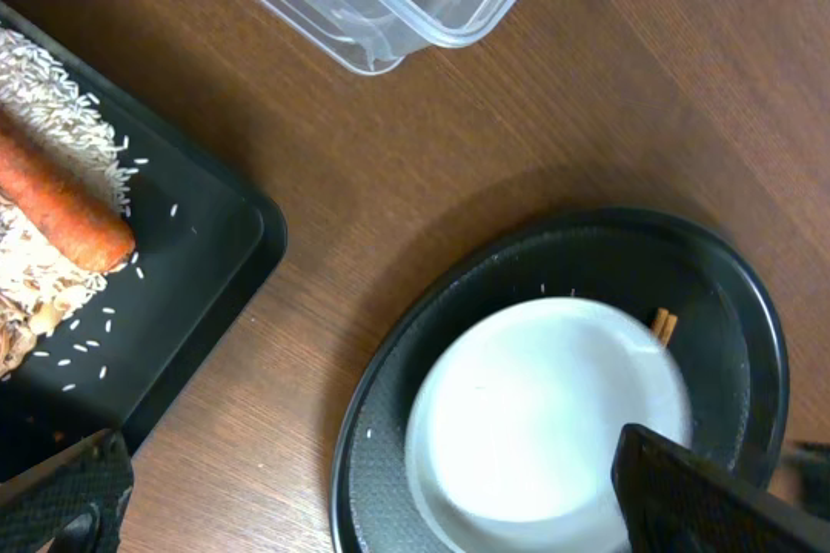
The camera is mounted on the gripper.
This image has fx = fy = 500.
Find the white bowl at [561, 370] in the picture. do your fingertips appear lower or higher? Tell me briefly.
The fingertips are lower in the picture.
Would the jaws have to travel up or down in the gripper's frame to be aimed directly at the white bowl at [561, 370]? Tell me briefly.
It's down in the gripper's frame.
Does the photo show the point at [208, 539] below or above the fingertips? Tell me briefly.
In the photo, the point at [208, 539] is below the fingertips.
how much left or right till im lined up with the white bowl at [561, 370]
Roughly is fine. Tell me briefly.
That's 13 centimeters right.
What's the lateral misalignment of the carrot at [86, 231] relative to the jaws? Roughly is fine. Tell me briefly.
Looks like 13 centimeters left.
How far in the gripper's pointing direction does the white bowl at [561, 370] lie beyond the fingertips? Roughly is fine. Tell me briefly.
Approximately 21 centimeters.
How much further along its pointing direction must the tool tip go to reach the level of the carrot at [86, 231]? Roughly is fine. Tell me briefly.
The carrot at [86, 231]: 14 centimeters.
